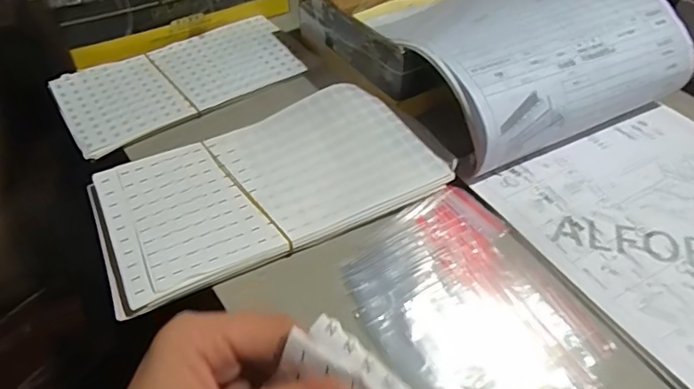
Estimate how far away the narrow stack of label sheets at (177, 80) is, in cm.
52.6
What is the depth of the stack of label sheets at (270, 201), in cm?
39.8
